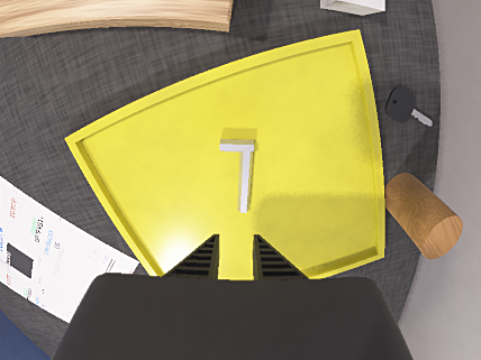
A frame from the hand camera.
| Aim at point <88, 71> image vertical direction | up |
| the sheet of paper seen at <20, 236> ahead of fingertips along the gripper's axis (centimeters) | 9 |
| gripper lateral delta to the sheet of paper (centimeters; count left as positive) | 25 |
